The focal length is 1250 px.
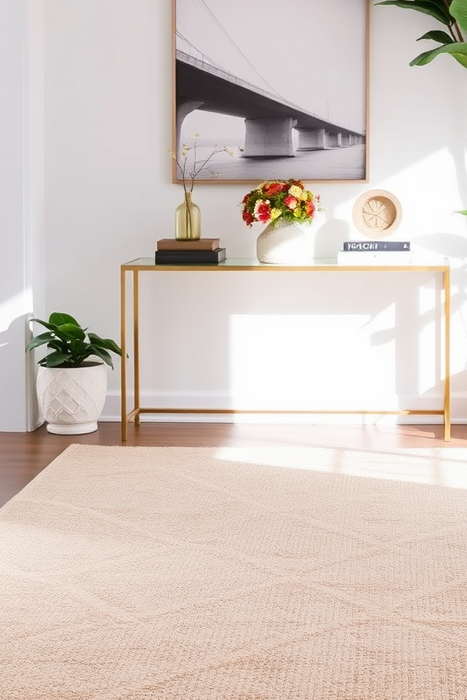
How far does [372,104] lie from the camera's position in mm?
5349

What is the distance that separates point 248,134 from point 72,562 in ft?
8.22

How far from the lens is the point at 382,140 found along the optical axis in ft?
17.6

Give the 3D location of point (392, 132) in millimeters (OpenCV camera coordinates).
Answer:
(690, -943, 5358)

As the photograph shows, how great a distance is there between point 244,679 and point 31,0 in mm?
3525

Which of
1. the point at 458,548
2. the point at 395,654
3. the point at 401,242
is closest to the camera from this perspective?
the point at 395,654

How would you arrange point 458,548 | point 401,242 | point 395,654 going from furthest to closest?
point 401,242 > point 458,548 > point 395,654

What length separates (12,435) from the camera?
5.28 m

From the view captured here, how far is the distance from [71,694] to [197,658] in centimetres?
32

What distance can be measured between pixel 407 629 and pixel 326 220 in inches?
110

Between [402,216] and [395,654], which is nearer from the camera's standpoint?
[395,654]

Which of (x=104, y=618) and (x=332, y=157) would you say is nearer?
(x=104, y=618)

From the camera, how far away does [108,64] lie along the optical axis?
544cm

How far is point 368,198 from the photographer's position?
5.29 m

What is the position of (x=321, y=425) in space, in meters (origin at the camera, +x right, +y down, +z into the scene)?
(0.38, 0.33, 5.42)

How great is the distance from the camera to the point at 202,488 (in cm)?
425

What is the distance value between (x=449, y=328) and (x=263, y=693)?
2917mm

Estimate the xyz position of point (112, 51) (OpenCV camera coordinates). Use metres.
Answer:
(-0.53, -1.31, 5.43)

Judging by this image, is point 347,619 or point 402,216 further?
point 402,216

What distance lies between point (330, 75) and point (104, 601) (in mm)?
2935

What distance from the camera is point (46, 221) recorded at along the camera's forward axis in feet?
18.2

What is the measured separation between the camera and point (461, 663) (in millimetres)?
2678

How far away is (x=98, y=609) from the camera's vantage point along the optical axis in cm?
307
